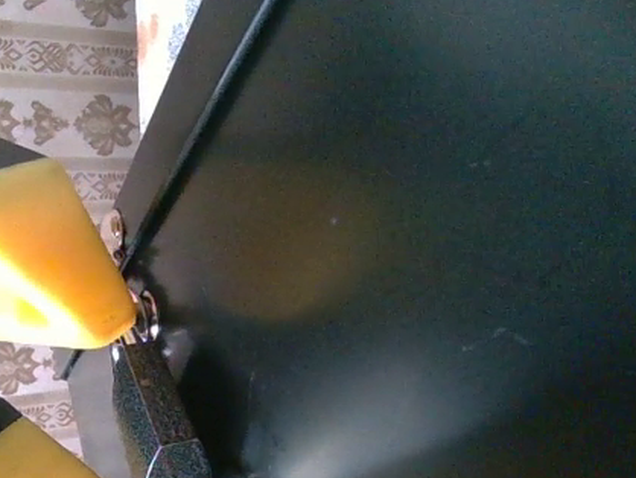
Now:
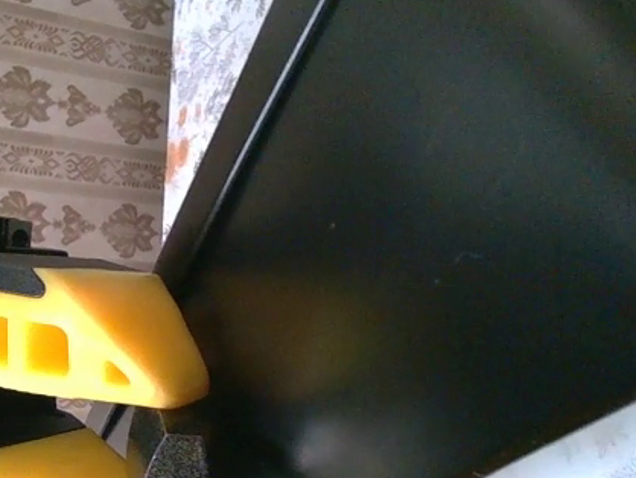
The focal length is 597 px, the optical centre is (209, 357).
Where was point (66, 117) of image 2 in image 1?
[23, 0]
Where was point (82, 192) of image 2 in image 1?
[51, 85]
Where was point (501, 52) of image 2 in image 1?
out of view
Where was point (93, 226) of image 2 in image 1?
[66, 122]
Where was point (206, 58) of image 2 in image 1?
out of view
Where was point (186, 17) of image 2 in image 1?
out of view
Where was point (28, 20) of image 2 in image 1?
out of view
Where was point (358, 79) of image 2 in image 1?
out of view
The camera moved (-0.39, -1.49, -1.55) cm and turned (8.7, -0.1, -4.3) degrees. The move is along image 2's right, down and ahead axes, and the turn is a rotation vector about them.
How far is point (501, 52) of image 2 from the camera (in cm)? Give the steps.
Match in image 1: out of view, so can't triangulate
Depth by eye ≈ 6.3 cm
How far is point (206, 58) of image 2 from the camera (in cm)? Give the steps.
Match in image 1: out of view, so can't triangulate
Depth by eye ≈ 58.2 cm
